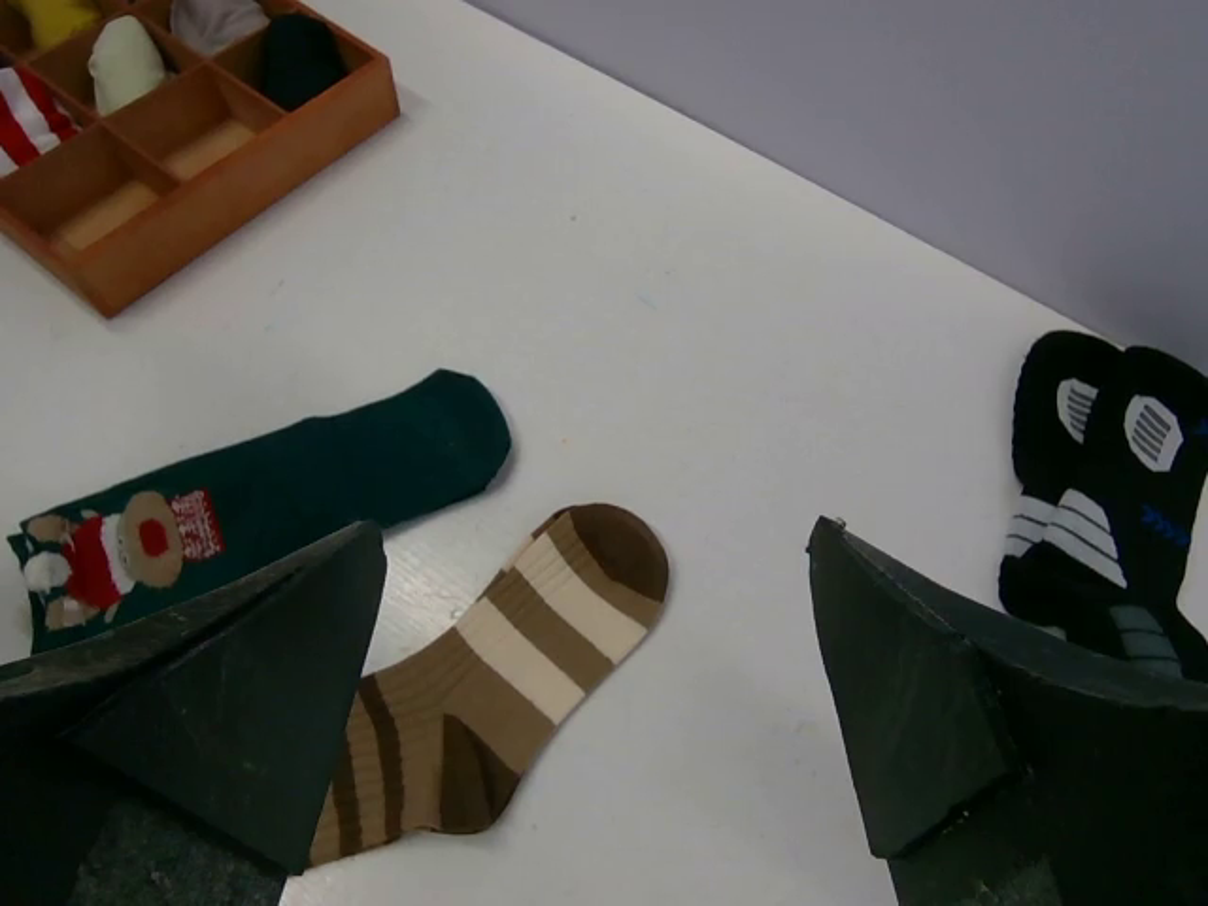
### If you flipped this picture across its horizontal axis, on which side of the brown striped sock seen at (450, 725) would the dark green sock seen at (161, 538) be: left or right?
left

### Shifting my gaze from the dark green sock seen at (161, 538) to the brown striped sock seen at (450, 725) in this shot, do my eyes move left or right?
right

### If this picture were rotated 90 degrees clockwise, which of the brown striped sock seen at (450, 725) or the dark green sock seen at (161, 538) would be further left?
the brown striped sock

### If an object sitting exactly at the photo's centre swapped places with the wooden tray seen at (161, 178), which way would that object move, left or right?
left

